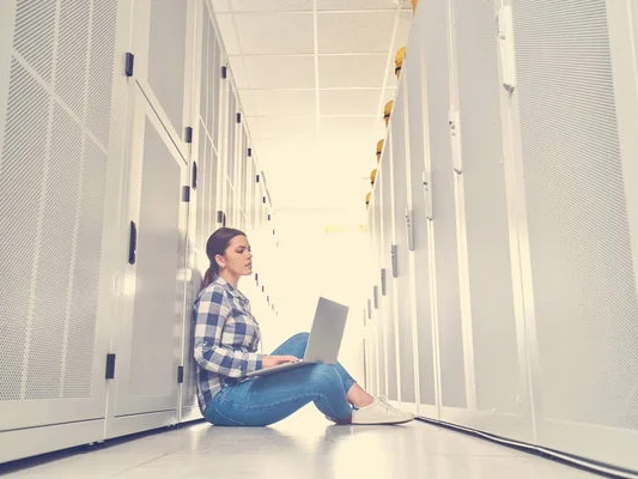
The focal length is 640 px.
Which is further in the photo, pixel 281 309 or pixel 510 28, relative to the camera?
pixel 281 309

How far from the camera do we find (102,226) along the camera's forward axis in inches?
71.2

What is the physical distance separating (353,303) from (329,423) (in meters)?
6.49

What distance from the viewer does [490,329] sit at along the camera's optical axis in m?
1.90

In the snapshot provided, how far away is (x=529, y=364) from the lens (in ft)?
5.07

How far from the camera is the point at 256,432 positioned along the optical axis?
95.7 inches

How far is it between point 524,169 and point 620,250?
1.59ft

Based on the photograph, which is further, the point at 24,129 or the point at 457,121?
the point at 457,121

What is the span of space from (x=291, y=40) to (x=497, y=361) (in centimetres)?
363

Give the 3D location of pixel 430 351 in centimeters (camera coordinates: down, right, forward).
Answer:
(50, 50, 286)

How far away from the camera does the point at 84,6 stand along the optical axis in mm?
1659

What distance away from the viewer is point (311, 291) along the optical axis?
31.7ft

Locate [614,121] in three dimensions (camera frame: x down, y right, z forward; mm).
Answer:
(-204, 511, 1116)

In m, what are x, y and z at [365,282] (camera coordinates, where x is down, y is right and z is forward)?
(0.45, 0.50, 6.81)

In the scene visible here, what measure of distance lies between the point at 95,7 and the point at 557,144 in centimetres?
126

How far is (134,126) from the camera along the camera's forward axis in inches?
82.6

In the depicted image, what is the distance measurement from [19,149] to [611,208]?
115 cm

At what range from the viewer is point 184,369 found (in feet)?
9.43

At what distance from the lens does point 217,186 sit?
381 cm

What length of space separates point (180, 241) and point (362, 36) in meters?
2.71

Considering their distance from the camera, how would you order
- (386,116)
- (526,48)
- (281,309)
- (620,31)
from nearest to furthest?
(620,31), (526,48), (386,116), (281,309)

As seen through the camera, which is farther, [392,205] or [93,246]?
[392,205]

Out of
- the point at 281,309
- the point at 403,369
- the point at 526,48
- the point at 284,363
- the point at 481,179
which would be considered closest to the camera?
the point at 526,48
